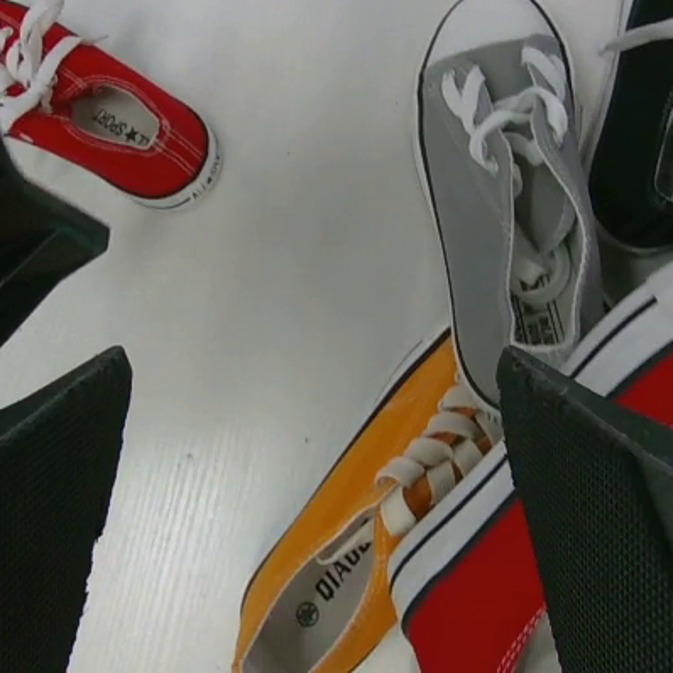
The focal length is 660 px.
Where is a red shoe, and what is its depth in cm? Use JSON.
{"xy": [68, 98], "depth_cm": 39.2}
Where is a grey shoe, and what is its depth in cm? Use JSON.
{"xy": [499, 161], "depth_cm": 29.2}
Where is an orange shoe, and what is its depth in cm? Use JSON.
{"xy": [318, 612], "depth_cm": 32.4}
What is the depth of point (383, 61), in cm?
40.8
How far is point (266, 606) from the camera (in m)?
0.29
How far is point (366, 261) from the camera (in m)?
0.38
